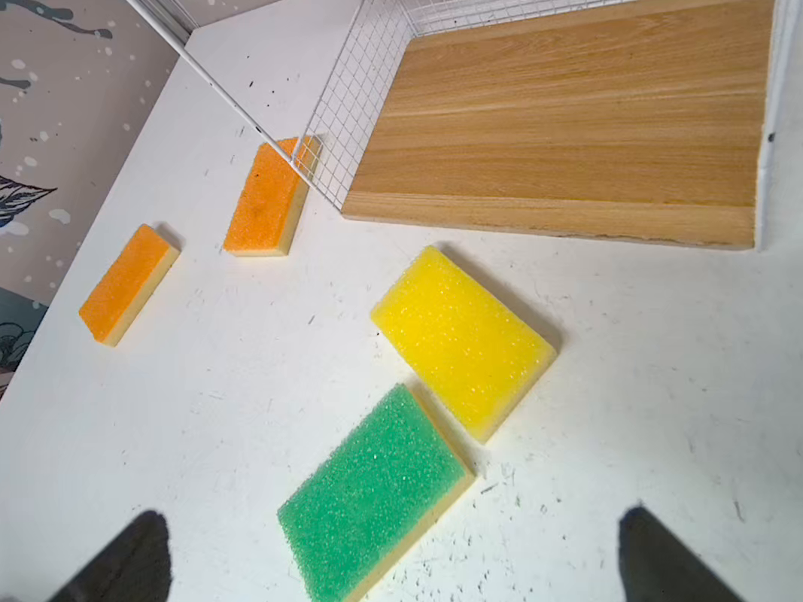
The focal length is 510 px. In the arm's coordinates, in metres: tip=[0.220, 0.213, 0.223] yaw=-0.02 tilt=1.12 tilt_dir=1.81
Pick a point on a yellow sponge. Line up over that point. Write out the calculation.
Yellow sponge: pixel (472, 350)
Going straight down, the gripper lands at: (590, 578)
Gap right in the picture ≈ -0.042 m
Gap up in the picture ≈ 0.113 m
Picture right, in the arm's axes = (cos(yaw), sin(yaw)) = (cos(-0.02), sin(-0.02)) = (1.000, -0.020)
Picture up, in the arm's axes = (-sin(yaw), cos(yaw)) = (0.020, 1.000)
Move = gap right · picture right + gap up · picture up = -0.042 · (1.000, -0.020) + 0.113 · (0.020, 1.000) = (-0.040, 0.114) m
Goal = tip + move = (0.220, 0.213) + (-0.040, 0.114) = (0.180, 0.327) m
Length of the move = √((-0.040)² + 0.114²) = 0.121 m
Lined up to begin with (within 0.02 m)? 0.121 ≥ 0.02, so no
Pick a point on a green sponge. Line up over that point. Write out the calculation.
Green sponge: pixel (392, 478)
Going straight down, the gripper lands at: (590, 578)
Gap right in the picture ≈ -0.100 m
Gap up in the picture ≈ 0.049 m
Picture right, in the arm's axes = (cos(yaw), sin(yaw)) = (cos(-0.02), sin(-0.02)) = (1.000, -0.020)
Picture up, in the arm's axes = (-sin(yaw), cos(yaw)) = (0.020, 1.000)
Move = gap right · picture right + gap up · picture up = -0.100 · (1.000, -0.020) + 0.049 · (0.020, 1.000) = (-0.099, 0.051) m
Goal = tip + move = (0.220, 0.213) + (-0.099, 0.051) = (0.121, 0.264) m
Length of the move = √((-0.099)² + 0.051²) = 0.111 m
Lined up to begin with (within 0.02 m)? 0.111 ≥ 0.02, so no
